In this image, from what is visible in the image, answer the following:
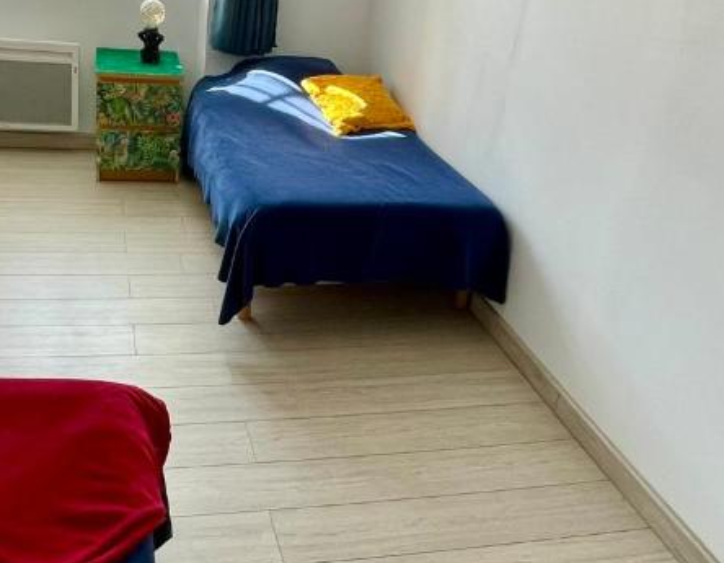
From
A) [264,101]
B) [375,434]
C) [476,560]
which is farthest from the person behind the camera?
[264,101]

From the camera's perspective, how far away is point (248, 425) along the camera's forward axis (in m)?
2.51

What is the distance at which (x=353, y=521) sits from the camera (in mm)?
2219

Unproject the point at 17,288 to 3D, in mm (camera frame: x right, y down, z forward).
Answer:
(-1187, 10, 3013)

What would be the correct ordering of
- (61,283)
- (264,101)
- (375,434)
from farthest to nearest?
(264,101)
(61,283)
(375,434)

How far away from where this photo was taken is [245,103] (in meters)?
3.71

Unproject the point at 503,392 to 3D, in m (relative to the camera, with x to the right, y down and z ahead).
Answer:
(0.46, 0.34, 2.82)

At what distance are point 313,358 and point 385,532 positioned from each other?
2.61 feet

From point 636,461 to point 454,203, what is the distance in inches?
40.6

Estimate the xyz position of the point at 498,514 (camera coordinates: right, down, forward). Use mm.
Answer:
(351, 583, 2296)

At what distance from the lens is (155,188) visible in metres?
3.99

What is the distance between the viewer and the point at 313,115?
145 inches

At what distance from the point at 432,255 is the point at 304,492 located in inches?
39.3

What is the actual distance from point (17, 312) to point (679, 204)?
208 centimetres

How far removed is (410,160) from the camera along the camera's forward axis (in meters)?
3.32

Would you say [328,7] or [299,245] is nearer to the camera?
[299,245]

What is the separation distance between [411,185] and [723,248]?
4.31 ft

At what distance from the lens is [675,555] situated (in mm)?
2204

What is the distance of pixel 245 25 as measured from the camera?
12.9 feet

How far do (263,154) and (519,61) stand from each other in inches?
39.6

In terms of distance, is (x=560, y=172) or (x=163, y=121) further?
(x=163, y=121)

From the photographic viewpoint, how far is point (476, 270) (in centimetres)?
299
